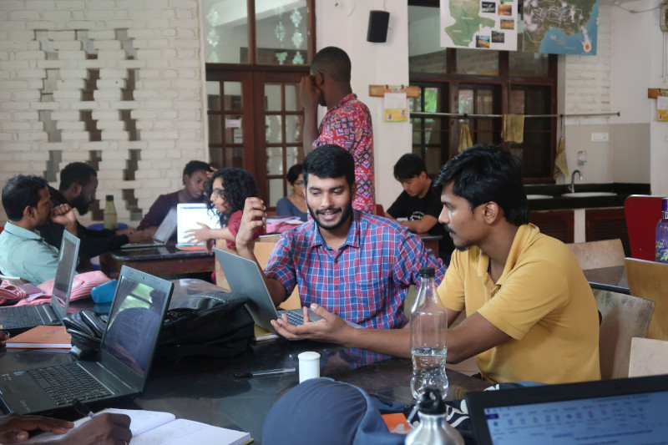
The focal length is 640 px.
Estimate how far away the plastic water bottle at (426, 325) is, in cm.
161.9
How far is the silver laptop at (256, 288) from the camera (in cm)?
199.6
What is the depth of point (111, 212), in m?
5.180
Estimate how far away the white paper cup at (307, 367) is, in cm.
145.0
